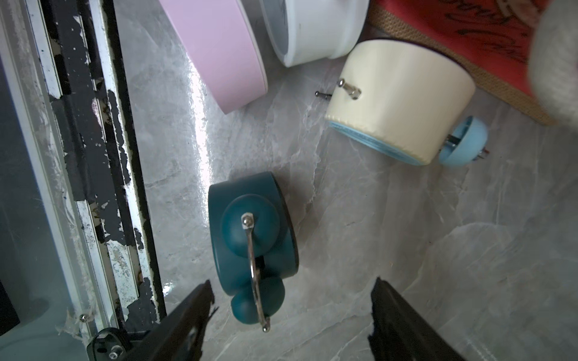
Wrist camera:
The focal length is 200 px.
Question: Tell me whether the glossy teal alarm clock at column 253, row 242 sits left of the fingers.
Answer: yes

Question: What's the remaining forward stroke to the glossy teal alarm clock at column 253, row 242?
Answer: 1 in

